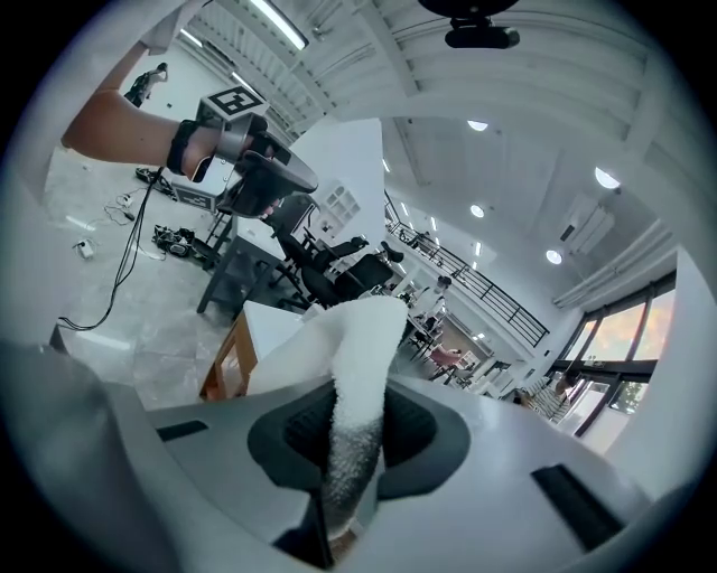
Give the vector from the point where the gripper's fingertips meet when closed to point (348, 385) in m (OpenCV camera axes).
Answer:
(0.000, 0.000, -0.021)

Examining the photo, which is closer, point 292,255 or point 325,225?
point 292,255

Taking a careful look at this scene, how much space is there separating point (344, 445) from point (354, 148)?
4290 millimetres

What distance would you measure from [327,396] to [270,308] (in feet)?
2.529

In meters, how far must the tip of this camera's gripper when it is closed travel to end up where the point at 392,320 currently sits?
0.042

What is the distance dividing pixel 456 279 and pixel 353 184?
471.7 cm

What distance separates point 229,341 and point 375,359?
0.795 metres

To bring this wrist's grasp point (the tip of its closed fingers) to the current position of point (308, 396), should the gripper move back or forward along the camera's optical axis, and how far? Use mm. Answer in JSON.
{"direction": "back", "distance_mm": 36}

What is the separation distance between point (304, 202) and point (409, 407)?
116.08 inches

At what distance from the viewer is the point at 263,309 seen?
2.247 feet

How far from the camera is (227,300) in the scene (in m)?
1.282

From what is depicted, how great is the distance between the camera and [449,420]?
0.166 ft

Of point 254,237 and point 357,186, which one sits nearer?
point 254,237

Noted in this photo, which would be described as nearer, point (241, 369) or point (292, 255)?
point (241, 369)

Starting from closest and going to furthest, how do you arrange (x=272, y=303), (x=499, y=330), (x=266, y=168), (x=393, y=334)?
(x=393, y=334), (x=266, y=168), (x=272, y=303), (x=499, y=330)

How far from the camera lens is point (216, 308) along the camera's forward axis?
1.334 m

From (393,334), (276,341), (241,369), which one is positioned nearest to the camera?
(393,334)

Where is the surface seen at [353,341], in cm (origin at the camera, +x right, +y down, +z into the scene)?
(-0.5, 3.3, 10.1)

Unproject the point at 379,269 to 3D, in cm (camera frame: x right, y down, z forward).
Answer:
(19.7, -22.2, 193.2)

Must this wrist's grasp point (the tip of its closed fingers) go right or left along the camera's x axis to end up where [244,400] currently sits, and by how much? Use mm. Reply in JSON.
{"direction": "left", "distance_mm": 45}

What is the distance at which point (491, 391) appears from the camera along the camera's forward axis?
12.532ft

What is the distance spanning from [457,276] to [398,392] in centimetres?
675.6

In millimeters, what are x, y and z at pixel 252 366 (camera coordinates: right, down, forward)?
(-355, 254, 467)

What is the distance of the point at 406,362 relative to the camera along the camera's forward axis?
11.934 ft

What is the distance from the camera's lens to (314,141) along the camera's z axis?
2.425 m

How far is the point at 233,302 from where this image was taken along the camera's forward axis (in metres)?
1.333

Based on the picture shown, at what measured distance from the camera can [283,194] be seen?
0.709ft
